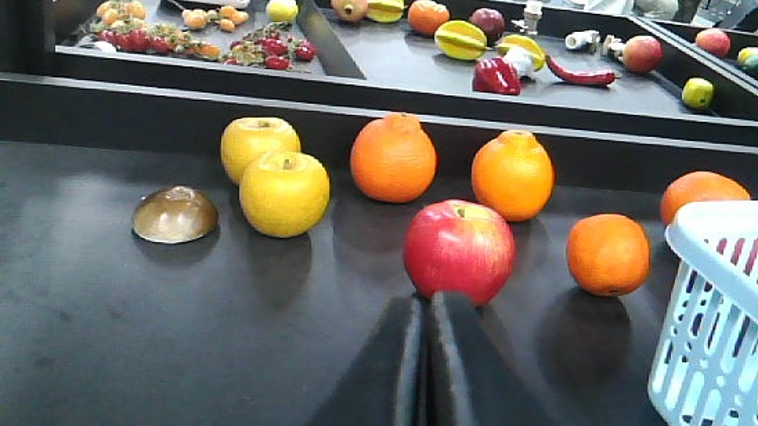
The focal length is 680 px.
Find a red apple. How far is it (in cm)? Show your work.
Location: (643, 53)
Opposite edges: (623, 53), (661, 53)
Span in pixels = 661 − 623 = 38 px
Actual span ≈ 7.8 cm
Depth = focal length × actual span ÷ span in pixels = 680 × 7.8 ÷ 38 = 139.6 cm
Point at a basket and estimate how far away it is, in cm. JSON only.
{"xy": [757, 379], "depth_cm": 41.2}
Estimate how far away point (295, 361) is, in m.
0.49
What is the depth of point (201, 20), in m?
1.22
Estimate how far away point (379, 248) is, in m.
0.66
